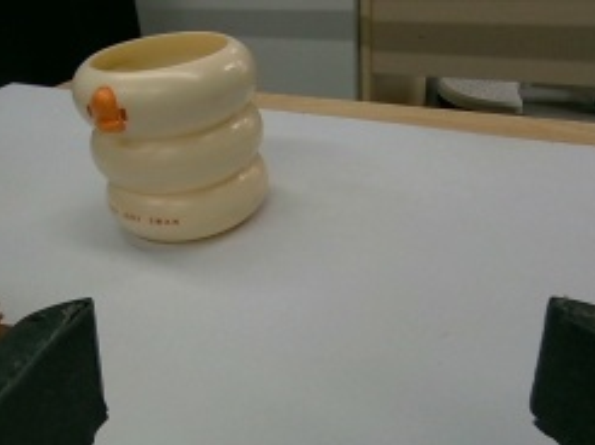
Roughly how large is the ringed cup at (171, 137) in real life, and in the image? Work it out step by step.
Physical size ≈ 12.5 cm
Edges: (158, 34), (184, 240)
Apparent size = √((184 - 158)² + (240 - 34)²) = 208 px
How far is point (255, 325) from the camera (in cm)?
25.3
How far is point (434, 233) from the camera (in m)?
0.298
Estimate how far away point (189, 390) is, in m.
0.225
